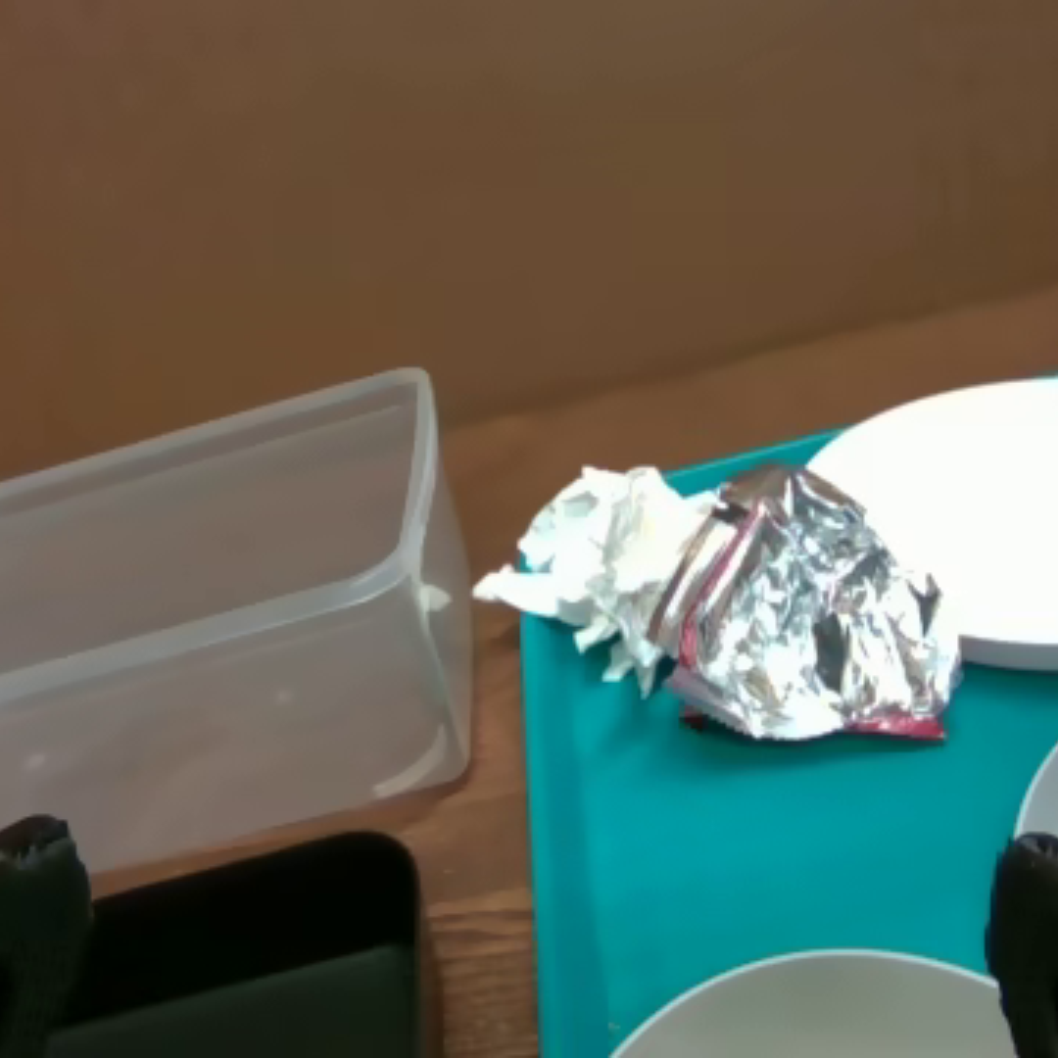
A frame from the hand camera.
Is it false that the foil wrapper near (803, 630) sits right of the photo's centre?
1. no
2. yes
1.
Pushing the foil wrapper rightward: does that bring it nearer the image centre?
1. no
2. yes
1.
